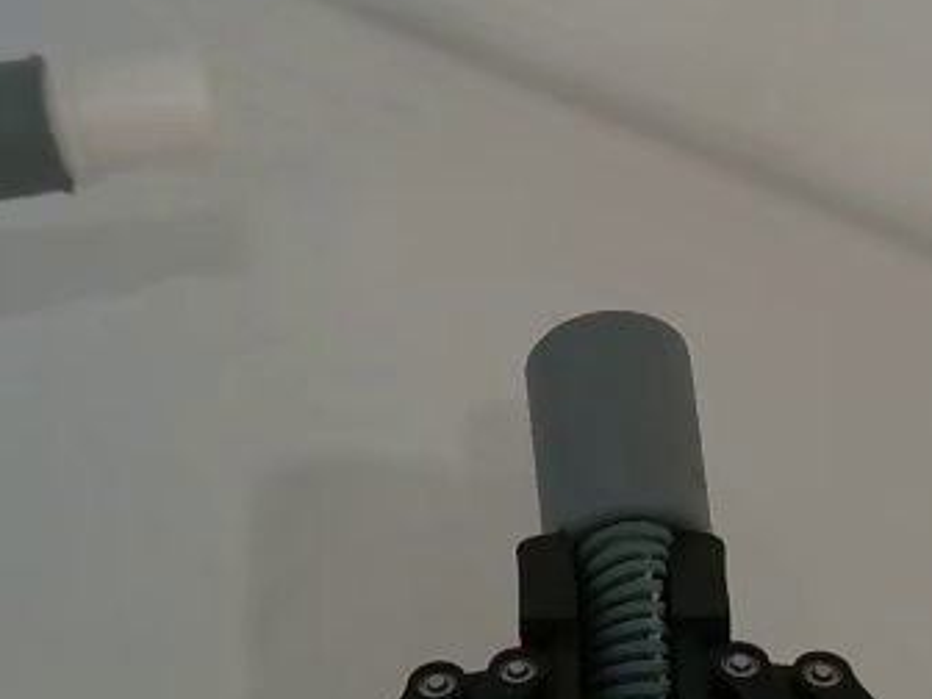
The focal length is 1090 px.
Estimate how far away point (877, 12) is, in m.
0.29
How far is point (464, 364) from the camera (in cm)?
26.2
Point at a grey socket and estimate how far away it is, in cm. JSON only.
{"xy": [614, 414], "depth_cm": 16.2}
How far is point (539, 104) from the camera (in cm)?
32.9
